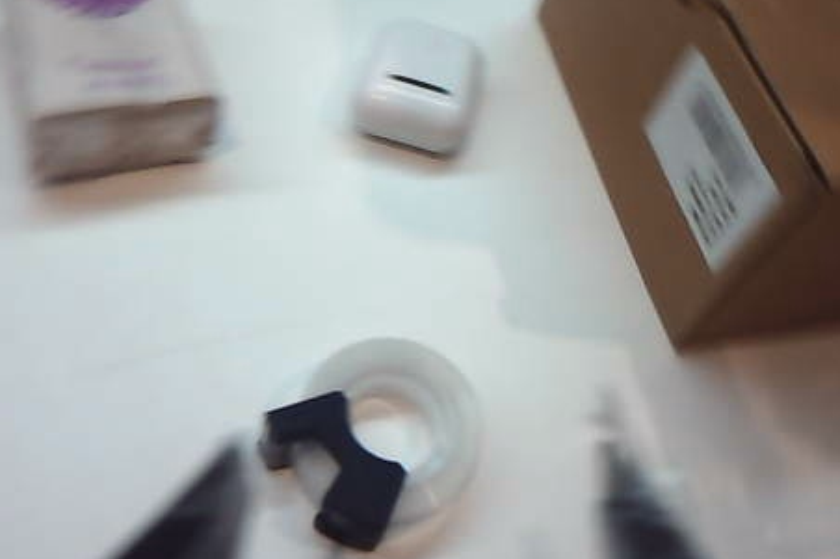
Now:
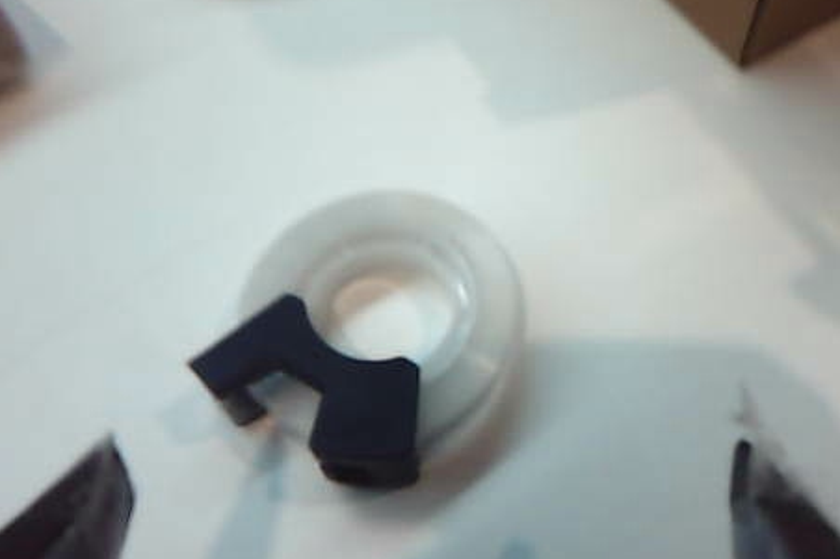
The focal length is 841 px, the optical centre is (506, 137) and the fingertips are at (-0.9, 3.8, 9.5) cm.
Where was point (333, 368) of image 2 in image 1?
[352, 453]
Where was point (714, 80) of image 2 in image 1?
[657, 352]
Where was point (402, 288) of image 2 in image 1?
[400, 415]
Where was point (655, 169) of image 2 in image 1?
[597, 399]
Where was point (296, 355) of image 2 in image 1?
[331, 434]
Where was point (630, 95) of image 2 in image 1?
[599, 340]
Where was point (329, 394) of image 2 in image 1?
[345, 470]
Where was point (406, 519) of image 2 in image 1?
out of view
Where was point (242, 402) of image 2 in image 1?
[283, 452]
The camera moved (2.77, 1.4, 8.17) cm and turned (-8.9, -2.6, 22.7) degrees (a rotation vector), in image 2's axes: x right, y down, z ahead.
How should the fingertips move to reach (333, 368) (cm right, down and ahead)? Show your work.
In image 1: (352, 453)
Lens distortion: small
Corrected for the turn = (352, 453) rotated by (8.9, 2.6, -22.7) degrees = (498, 338)
Disparity in x = 498 − 333 = 165 px
Pixels from centre = 498 − 506 = -8 px
Depth = (focal length × move right − pixels from centre × move ahead) / disparity = (841 × 2.77 − (-8) × 8.17) / 165 = (2329.57 − (-65.36)) / 165 = 2394.93 / 165 = 14.5 cm
Right of the camera = (x − centre x) × depth / focal length = (333 − 506) × 14.5 / 841 = -3.0 cm
Down from the camera = (y − centre y) × depth / focal length = (368 − 137) × 14.5 / 841 = 4.0 cm
From the fingertips = (right, down, depth) − fingertips = (-3.0, 4.0, 14.5) − (-0.9, 3.8, 9.5) = (-2.1, 0.2, 5.0) cm
Would the fingertips close on that exact spot? no
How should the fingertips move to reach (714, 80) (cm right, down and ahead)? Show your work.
In image 1: (657, 352)
Lens distortion: small
Corrected for the turn = (657, 352) rotated by (8.9, 2.6, -22.7) degrees = (738, 141)
Disparity in y = 141 − 80 = 61 px
Pixels from centre = 141 − 137 = 4 px
Depth = (focal length × move down − pixels from centre × move ahead) / disparity = (841 × 1.4 − 4 × 8.17) / 61 = (1177.4 − 32.68) / 61 = 1144.72 / 61 = 18.8 cm
Right of the camera = (x − centre x) × depth / focal length = (714 − 506) × 18.8 / 841 = 4.6 cm
Down from the camera = (y − centre y) × depth / focal length = (80 − 137) × 18.8 / 841 = -1.3 cm
From the fingertips = (right, down, depth) − fingertips = (4.6, -1.3, 18.8) − (-0.9, 3.8, 9.5) = (5.5, -5.1, 9.3) cm
Would the fingertips close on that exact spot? no
